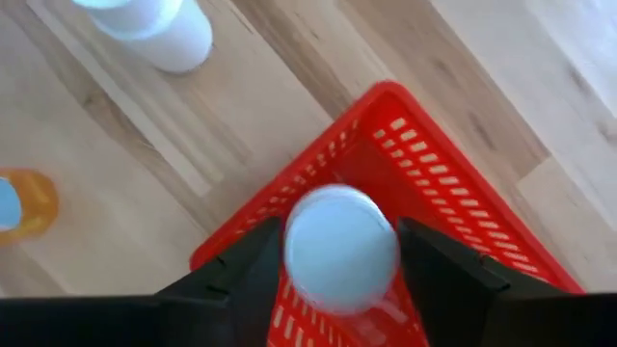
Seen from the wrist camera, the orange-bodied bottle located at (24, 204) is offset from the fingertips by 15.7 centimetres to the left.
With respect to the fingers, the all-white cylindrical bottle located at (154, 24) is located on the left.
The remaining forward travel before the fingers are even with the all-white cylindrical bottle located at (154, 24) is 4.2 centimetres.
Straight-line range from the fingertips to the small pill bottle located at (338, 246): 1.2 centimetres.
Counting only the direction the gripper points, the orange-bodied bottle located at (24, 204) is ahead of the jaw tips by 4.6 centimetres.
